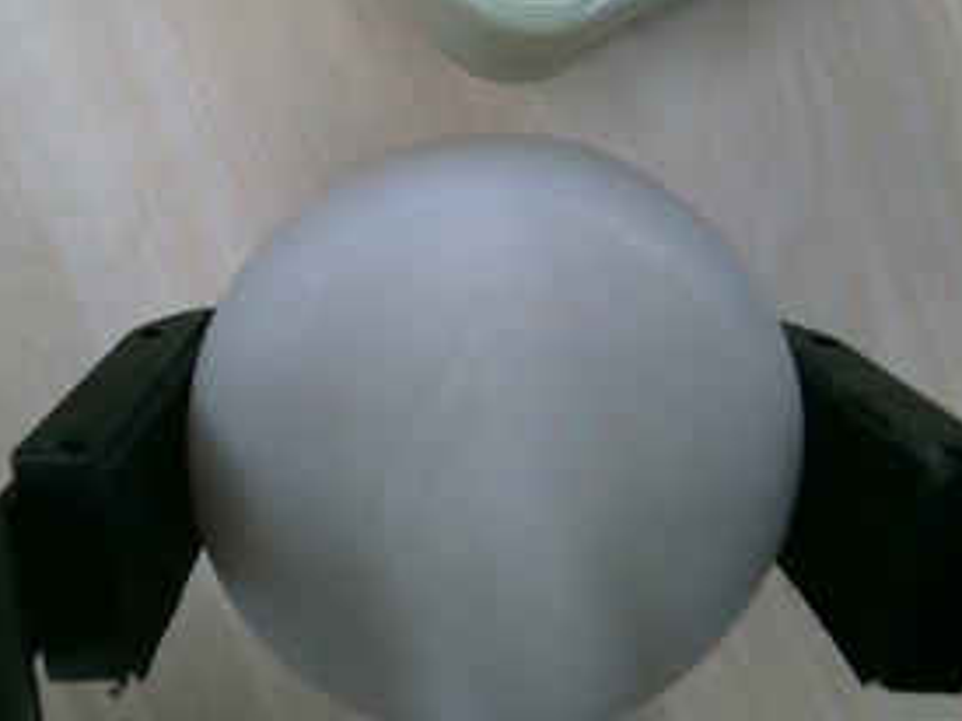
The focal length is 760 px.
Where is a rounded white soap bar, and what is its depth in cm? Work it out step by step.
Pixel: (494, 428)
Edges: (190, 428), (799, 428)
Apparent span = 799 − 190 = 609 px
Physical span ≈ 6.0 cm
Distance from the camera = focal length × physical span ÷ apparent span = 760 × 6.0 ÷ 609 = 7.5 cm
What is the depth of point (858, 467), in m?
0.07
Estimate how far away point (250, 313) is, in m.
0.07
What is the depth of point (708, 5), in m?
0.15
